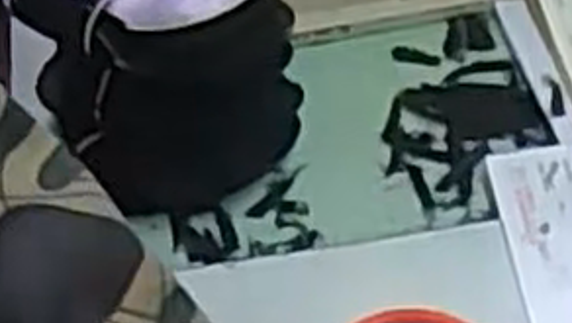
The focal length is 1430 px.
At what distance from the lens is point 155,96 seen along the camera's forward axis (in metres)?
0.764

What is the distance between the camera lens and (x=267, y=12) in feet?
2.594

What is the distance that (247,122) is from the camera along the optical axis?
31.61 inches

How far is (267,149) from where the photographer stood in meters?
0.823

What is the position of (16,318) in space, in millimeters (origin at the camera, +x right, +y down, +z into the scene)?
(-72, 42, 386)

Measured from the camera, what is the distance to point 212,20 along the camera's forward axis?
76.7 cm

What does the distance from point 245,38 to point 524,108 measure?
0.181 meters

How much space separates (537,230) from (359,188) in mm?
105

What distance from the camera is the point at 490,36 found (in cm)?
88.3

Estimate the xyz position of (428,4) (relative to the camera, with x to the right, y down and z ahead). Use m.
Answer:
(0.091, -0.100, 0.909)

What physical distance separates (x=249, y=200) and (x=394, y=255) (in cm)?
9.1

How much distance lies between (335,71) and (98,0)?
0.547ft

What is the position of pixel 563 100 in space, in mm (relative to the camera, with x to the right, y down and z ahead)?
(165, -36, 849)

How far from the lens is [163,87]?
761mm

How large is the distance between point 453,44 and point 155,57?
0.218 metres

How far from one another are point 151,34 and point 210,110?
5.7 cm

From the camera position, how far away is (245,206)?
2.661 ft

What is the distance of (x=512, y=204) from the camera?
0.797 metres
